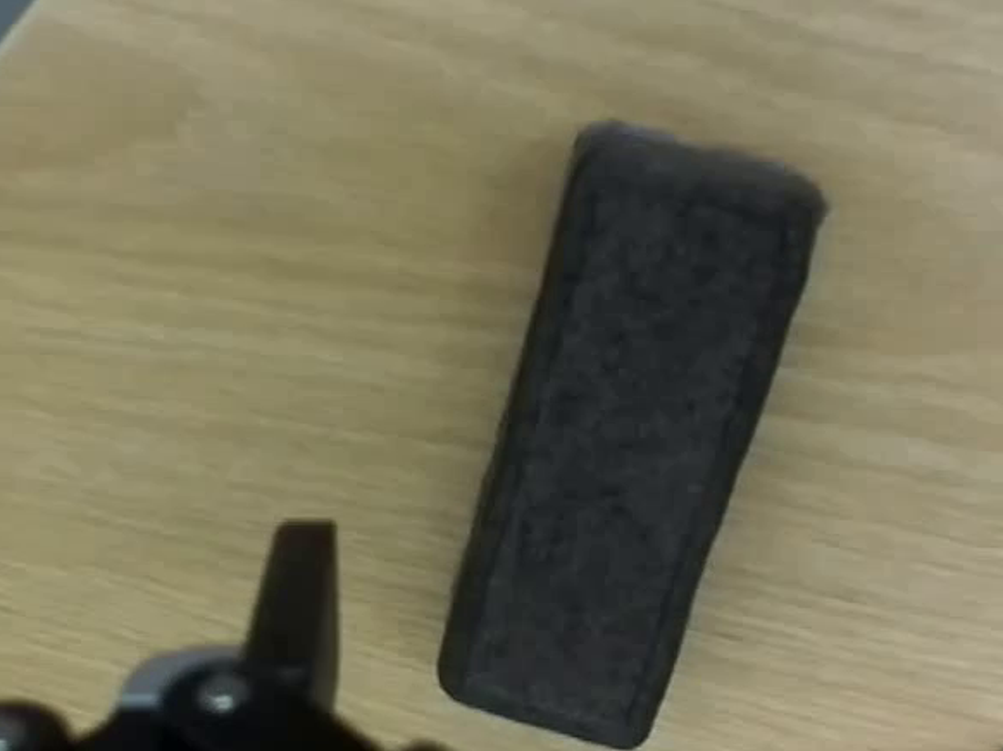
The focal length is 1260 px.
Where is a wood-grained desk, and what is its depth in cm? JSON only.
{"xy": [100, 353], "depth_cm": 30.8}
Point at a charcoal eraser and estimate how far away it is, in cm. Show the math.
Position in the image: (638, 441)
Opposite edges: (549, 729), (708, 146)
Apparent size = √((708 - 549)² + (729 - 146)²) = 604 px
Real size ≈ 13.3 cm
Depth = focal length · real size / apparent size = 1260 · 13.3 / 604 = 27.7 cm
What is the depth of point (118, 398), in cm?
31.1
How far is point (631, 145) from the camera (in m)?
0.251
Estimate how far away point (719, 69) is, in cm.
26.0
